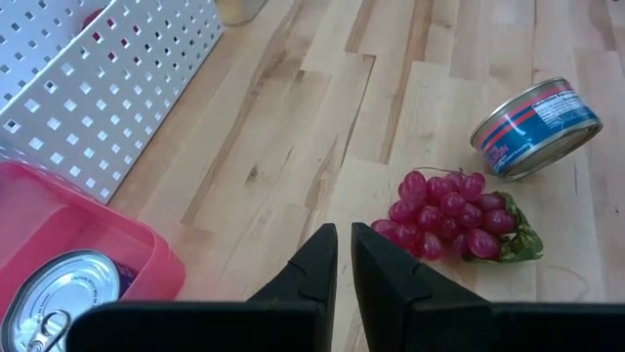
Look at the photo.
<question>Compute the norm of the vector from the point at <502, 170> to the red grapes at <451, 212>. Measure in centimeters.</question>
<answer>about 6.4 centimeters</answer>
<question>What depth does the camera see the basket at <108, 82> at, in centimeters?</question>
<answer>about 28.6 centimeters</answer>
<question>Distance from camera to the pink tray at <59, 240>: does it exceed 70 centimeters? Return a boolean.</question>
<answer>false</answer>
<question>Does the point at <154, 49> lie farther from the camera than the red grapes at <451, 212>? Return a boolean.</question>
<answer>true</answer>
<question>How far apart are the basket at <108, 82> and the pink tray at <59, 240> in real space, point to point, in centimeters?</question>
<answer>about 15.7 centimeters</answer>
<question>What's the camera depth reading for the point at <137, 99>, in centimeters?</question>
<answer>about 32.0 centimeters</answer>
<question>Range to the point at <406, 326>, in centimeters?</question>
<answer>about 6.0 centimeters</answer>
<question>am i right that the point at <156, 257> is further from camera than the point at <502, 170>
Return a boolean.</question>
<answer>false</answer>
